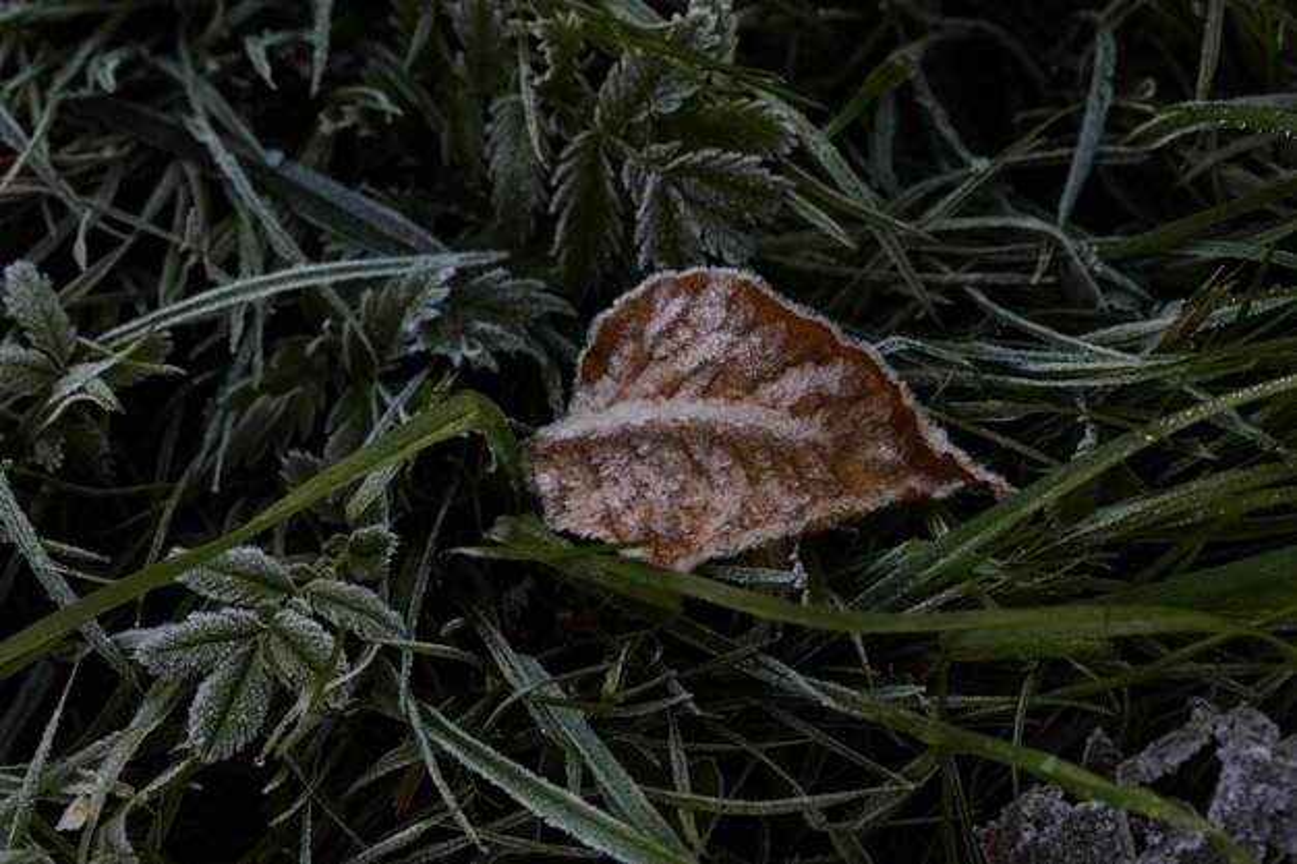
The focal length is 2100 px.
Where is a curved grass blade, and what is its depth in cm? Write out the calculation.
Position in the image: (844, 622)
Edges: (471, 554), (1291, 653)
Size in pixels = √((1291 − 471)² + (653 − 554)²) = 826 px
Actual size ≈ 11.4 cm
Distance = focal length × actual size / size in pixels = 2100 × 11.4 / 826 = 29.0 cm
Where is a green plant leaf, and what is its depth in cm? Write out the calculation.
Position in the image: (195, 641)
Edges: (135, 657), (264, 622)
Size in pixels = √((264 − 135)² + (657 − 622)²) = 134 px
Actual size ≈ 2.0 cm
Distance = focal length × actual size / size in pixels = 2100 × 2.0 / 134 = 31.3 cm
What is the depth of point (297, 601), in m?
0.321
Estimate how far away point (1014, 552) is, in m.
0.324
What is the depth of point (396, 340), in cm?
35.9
